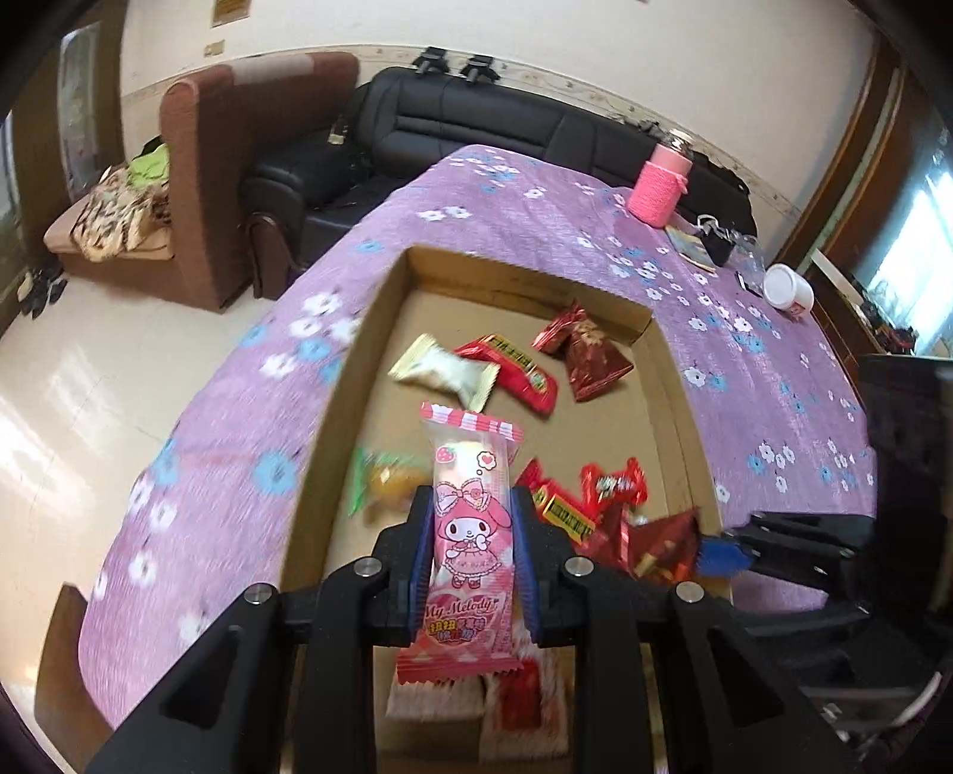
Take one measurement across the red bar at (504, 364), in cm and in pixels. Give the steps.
True size: about 6.4 cm
Opposite edges: (473, 340), (555, 404)
Size in the image = sqrt((555 - 473)^2 + (404 - 340)^2) = 104 px
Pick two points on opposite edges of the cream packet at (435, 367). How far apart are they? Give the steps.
True size: about 5.6 cm
Opposite edges: (402, 354), (491, 390)
Size in the image = sqrt((491 - 402)^2 + (390 - 354)^2) = 96 px
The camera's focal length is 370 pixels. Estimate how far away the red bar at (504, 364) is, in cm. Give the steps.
Distance = focal length * true size / size in the image = 370 * 6.4 / 104 = 22.8 cm
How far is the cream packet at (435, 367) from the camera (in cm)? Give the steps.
Distance = focal length * true size / size in the image = 370 * 5.6 / 96 = 21.6 cm
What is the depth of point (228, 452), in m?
0.156
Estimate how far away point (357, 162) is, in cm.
113.6
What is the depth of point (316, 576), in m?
0.135
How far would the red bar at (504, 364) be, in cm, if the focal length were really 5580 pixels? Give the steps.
Distance = focal length * true size / size in the image = 5580 * 6.4 / 104 = 343.4 cm
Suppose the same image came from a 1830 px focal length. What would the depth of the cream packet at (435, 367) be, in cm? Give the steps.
Distance = focal length * true size / size in the image = 1830 * 5.6 / 96 = 106.8 cm
